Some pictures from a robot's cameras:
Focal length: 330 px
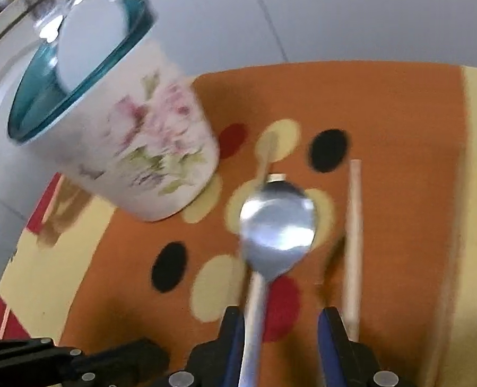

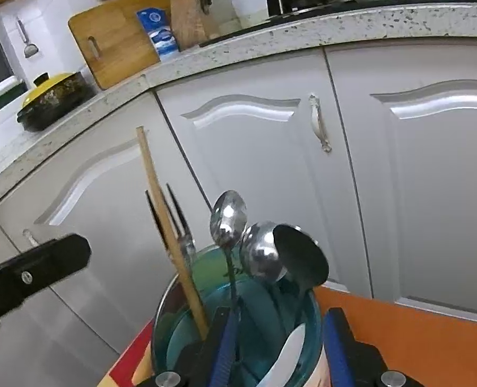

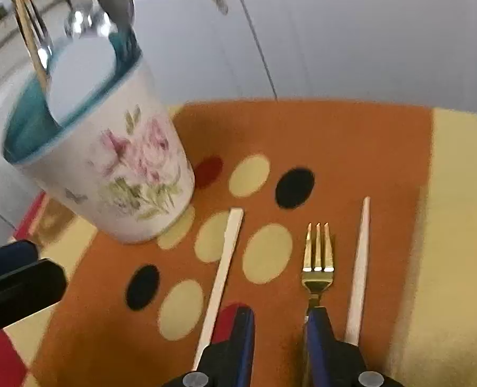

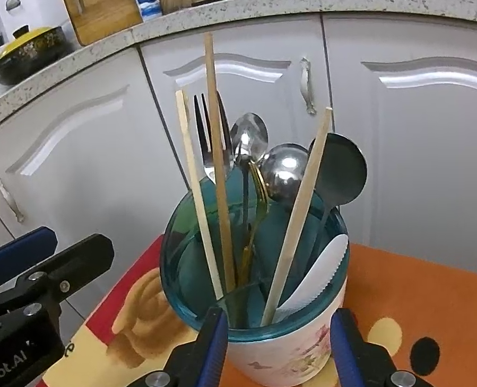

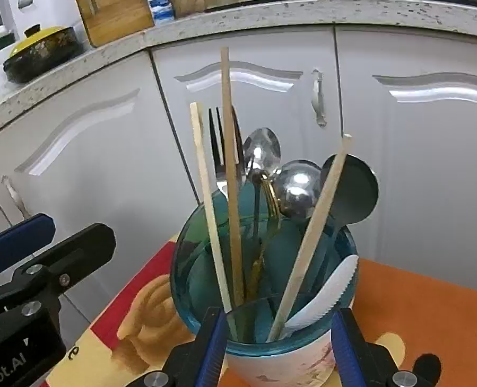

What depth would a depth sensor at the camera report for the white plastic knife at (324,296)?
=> 6.1 inches
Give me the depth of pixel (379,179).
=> 22.6 inches
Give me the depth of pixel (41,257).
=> 4.3 inches
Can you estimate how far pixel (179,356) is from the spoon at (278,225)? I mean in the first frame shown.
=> 3.6 inches
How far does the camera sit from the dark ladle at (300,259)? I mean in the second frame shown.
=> 6.8 inches
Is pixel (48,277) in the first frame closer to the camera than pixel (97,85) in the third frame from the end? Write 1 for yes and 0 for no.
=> 0
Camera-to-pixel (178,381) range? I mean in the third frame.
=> 3.0 inches
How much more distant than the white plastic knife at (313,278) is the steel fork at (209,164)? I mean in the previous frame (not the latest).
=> 3.0 inches
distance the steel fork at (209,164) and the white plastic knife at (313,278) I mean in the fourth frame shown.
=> 4.4 inches
